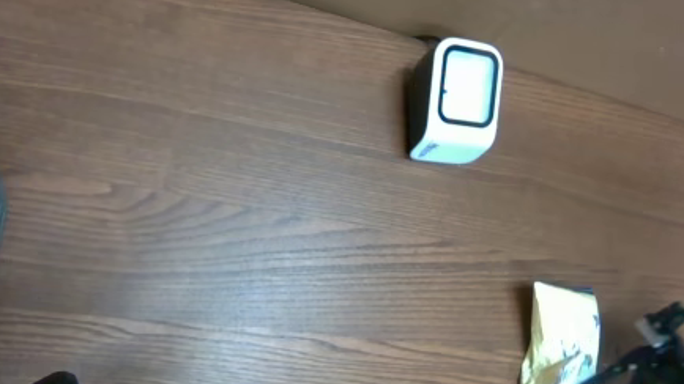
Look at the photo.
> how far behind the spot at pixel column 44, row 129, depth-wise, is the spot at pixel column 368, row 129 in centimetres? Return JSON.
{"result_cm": 12.3}
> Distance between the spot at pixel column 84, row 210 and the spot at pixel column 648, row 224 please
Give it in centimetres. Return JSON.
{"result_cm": 72.6}
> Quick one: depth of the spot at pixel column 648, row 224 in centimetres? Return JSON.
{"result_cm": 72.8}
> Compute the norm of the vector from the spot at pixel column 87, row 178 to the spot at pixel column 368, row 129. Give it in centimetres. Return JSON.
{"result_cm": 30.0}
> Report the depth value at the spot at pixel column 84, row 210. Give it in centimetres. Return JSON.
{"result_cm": 47.0}
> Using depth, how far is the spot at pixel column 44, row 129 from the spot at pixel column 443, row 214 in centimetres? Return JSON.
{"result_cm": 42.7}
